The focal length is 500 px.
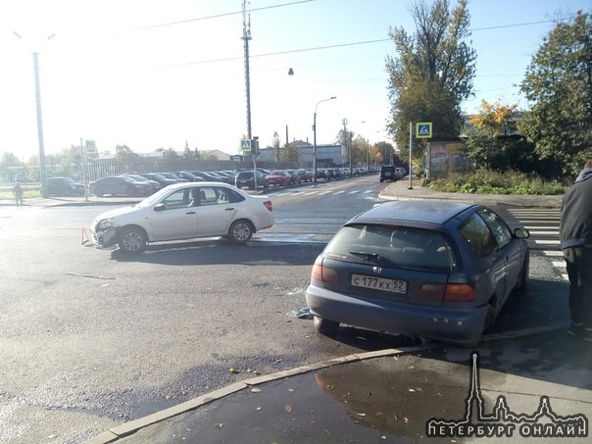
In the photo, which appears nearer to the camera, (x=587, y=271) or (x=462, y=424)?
(x=462, y=424)

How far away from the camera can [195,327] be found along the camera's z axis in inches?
239

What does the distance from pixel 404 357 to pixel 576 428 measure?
162 cm

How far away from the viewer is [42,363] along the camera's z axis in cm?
511

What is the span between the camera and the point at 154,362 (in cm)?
505

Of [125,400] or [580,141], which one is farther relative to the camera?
[580,141]

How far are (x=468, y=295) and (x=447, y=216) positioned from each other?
0.97m

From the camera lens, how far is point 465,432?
11.6 feet

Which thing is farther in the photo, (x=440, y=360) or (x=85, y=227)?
(x=85, y=227)

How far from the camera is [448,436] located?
3.50 metres

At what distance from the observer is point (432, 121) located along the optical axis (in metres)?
40.1

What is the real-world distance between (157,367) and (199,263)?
5.20m

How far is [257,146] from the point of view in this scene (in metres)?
32.2

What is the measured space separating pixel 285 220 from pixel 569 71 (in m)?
18.4

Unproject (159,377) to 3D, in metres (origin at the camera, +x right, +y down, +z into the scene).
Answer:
(-1.29, 1.47, 4.68)

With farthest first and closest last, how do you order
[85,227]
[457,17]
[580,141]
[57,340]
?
[457,17], [580,141], [85,227], [57,340]

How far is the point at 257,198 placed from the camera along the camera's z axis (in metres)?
12.6

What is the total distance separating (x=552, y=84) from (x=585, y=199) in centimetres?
2501

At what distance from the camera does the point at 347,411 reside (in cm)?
385

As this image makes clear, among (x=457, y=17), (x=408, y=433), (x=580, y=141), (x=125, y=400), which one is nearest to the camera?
(x=408, y=433)

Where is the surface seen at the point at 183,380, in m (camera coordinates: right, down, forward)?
(-1.04, 1.47, 4.60)

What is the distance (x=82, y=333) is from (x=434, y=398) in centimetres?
417

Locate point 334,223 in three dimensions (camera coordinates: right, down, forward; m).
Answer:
(1.24, 0.06, 15.89)
